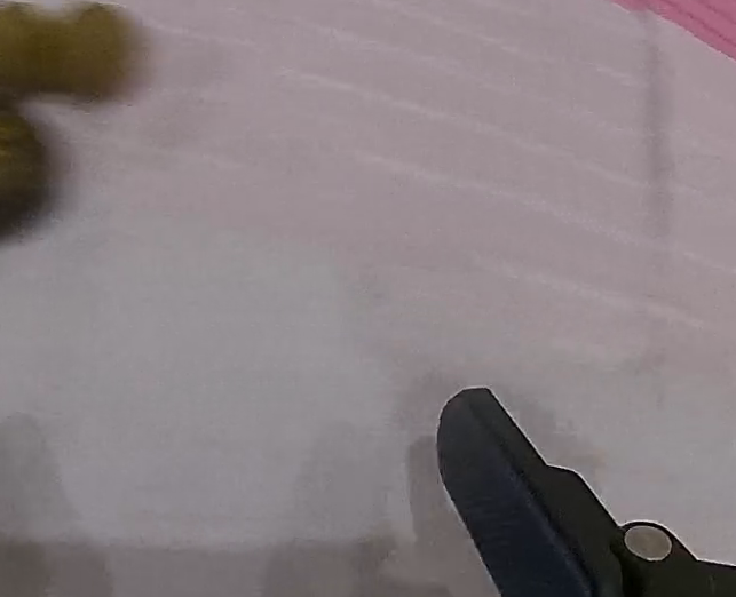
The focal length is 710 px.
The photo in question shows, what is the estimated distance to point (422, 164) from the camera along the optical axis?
0.176 m

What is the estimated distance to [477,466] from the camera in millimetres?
106

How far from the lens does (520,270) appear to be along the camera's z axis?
6.58 inches

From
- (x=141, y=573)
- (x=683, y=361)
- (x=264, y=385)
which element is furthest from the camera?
(x=683, y=361)

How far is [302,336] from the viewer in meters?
0.149

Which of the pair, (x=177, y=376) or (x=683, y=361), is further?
(x=683, y=361)

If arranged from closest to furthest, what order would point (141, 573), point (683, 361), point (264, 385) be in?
1. point (141, 573)
2. point (264, 385)
3. point (683, 361)

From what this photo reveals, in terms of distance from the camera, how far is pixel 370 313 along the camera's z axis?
0.155 metres

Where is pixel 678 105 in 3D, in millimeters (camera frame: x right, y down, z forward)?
(103, -56, 207)

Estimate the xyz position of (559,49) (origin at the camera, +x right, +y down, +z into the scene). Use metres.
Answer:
(0.064, -0.075, 0.209)

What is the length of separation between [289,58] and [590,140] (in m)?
0.089

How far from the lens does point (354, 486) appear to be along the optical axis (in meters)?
0.137

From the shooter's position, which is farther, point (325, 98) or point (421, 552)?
point (325, 98)

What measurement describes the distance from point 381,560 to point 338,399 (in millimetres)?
34

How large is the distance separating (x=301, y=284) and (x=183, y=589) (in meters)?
0.069

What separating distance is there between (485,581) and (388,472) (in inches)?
1.21

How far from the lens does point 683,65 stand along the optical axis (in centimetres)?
21.7

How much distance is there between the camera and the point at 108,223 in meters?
0.151

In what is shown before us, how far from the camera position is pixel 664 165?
0.194 meters

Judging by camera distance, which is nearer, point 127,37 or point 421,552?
point 421,552

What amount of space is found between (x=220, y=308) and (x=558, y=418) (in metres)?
0.078

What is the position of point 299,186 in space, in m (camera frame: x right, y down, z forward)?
(-0.016, -0.026, 0.166)

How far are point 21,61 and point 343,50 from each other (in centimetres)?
8.8
